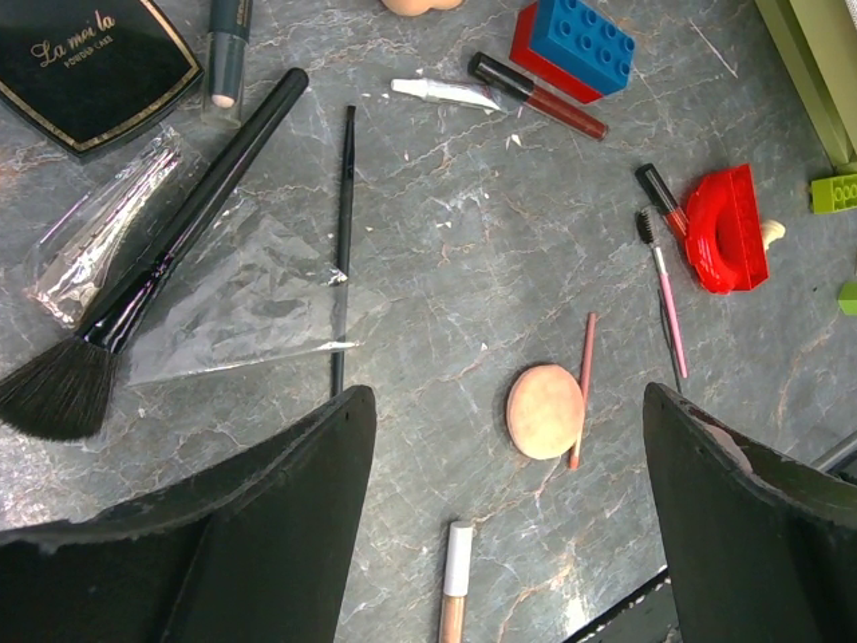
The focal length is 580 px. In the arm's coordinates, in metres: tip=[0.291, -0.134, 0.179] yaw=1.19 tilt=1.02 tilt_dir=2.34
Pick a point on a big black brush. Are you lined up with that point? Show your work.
Big black brush: at (48, 398)
Spot straight below the gripper: (322, 363)
Offset right in the picture ≈ -0.107 m
Offset up in the picture ≈ -0.007 m
Picture right, in the arm's axes = (cos(yaw), sin(yaw)) = (cos(1.19), sin(1.19)) = (0.372, 0.928)
Picture up, in the arm's axes = (-sin(yaw), cos(yaw)) = (-0.928, 0.372)
Move = offset right * picture right + offset up * picture up = -0.107 * (0.372, 0.928) + (-0.007) * (-0.928, 0.372) = (-0.033, -0.102) m
Target = tip + move = (0.291, -0.134) + (-0.033, -0.102) = (0.258, -0.236) m
Length of the move = sqrt((-0.033)^2 + (-0.102)^2) = 0.107 m
Lined up (within 0.02 m)? 0.107 >= 0.02, so no
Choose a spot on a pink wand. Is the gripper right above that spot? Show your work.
Pink wand: at (640, 217)
Spot straight below the gripper: (322, 363)
Offset right in the picture ≈ 0.226 m
Offset up in the picture ≈ 0.096 m
Picture right, in the arm's axes = (cos(yaw), sin(yaw)) = (cos(1.19), sin(1.19)) = (0.372, 0.928)
Picture up, in the arm's axes = (-sin(yaw), cos(yaw)) = (-0.928, 0.372)
Move = offset right * picture right + offset up * picture up = 0.226 * (0.372, 0.928) + 0.096 * (-0.928, 0.372) = (-0.005, 0.245) m
Target = tip + move = (0.291, -0.134) + (-0.005, 0.245) = (0.286, 0.111) m
Length of the move = sqrt((-0.005)^2 + 0.245^2) = 0.245 m
Lined up (within 0.02 m)? 0.245 >= 0.02, so no
